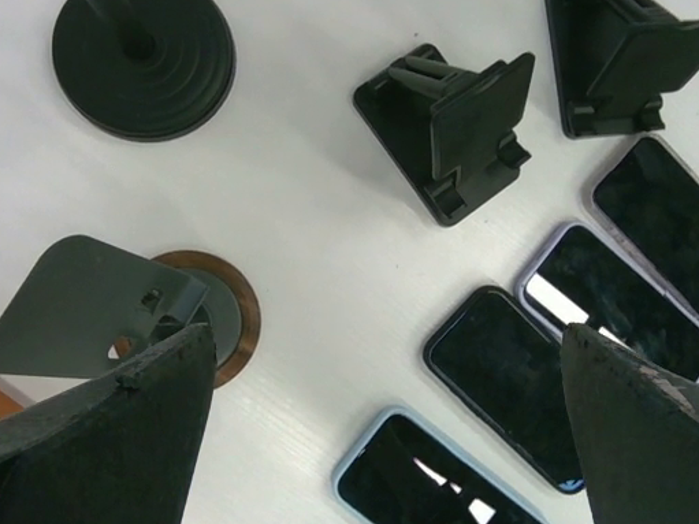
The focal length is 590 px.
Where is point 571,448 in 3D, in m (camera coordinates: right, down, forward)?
(0.155, 0.130, 0.402)

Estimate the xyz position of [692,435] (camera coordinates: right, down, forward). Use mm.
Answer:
(48, 24, 79)

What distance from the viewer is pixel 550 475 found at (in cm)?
40.0

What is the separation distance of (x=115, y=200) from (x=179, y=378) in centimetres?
29.8

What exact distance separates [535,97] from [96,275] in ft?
1.018

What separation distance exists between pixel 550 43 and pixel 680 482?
0.397 meters

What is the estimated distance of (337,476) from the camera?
1.278ft

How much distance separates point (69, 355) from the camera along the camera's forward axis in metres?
0.285

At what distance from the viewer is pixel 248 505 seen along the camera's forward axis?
1.292ft

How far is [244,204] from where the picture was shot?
399 millimetres

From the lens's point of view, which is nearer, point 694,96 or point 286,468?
point 286,468

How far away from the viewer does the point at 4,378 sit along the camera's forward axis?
1.264 feet

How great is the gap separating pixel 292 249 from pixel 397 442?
14.6cm

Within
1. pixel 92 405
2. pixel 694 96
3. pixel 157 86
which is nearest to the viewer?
pixel 92 405

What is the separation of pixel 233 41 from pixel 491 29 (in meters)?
0.180

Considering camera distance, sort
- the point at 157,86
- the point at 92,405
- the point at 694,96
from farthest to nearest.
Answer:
the point at 694,96 > the point at 157,86 > the point at 92,405

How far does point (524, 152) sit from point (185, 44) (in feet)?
0.754

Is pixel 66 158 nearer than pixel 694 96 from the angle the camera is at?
Yes

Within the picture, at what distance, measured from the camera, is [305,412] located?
0.398 m

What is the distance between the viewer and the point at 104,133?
15.52 inches

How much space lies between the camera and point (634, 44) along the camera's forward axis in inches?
12.83

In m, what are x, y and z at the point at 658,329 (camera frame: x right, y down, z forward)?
(0.222, 0.048, 0.408)

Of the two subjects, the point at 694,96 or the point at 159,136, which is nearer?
the point at 159,136
